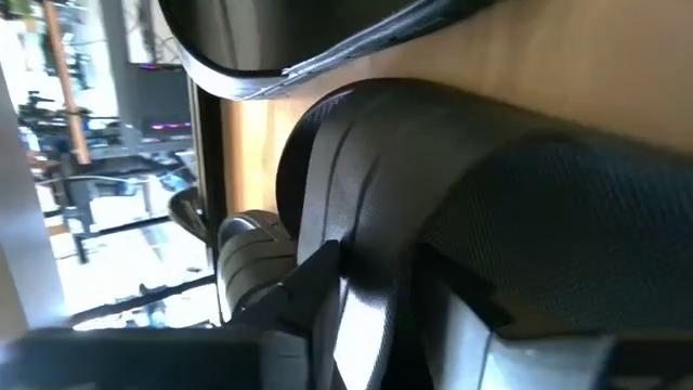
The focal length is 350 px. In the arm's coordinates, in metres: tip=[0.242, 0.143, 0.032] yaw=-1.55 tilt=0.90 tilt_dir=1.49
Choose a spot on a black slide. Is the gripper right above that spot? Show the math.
Black slide: at (455, 238)
Spot straight below the gripper: (381, 259)
Offset right in the picture ~ 0.015 m
Offset up in the picture ~ 0.007 m
Picture right, in the arm's axes = (cos(yaw), sin(yaw)) = (cos(-1.55), sin(-1.55)) = (0.021, -1.000)
Picture up, in the arm's axes = (-sin(yaw), cos(yaw)) = (1.000, 0.021)
Move = offset right * picture right + offset up * picture up = 0.015 * (0.021, -1.000) + 0.007 * (1.000, 0.021) = (0.007, -0.015) m
Target = tip + move = (0.242, 0.143) + (0.007, -0.015) = (0.249, 0.128) m
Distance to move = sqrt(0.007**2 + (-0.015)**2) = 0.017 m
Lined up (within 0.02 m)? 0.017 < 0.02, so yes
